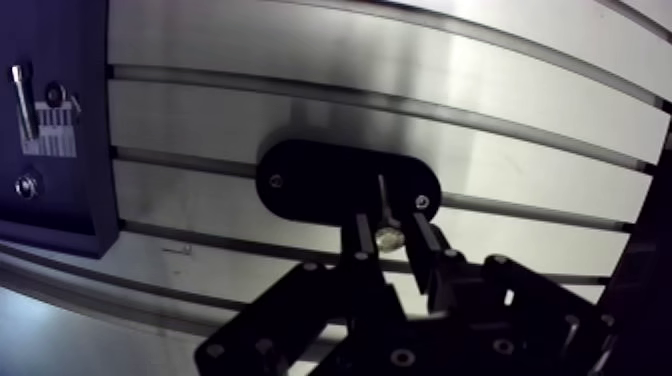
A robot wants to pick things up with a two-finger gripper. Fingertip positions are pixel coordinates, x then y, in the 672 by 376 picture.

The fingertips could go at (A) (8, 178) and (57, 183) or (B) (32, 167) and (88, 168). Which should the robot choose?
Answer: A

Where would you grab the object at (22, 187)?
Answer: [[8, 179], [57, 189]]

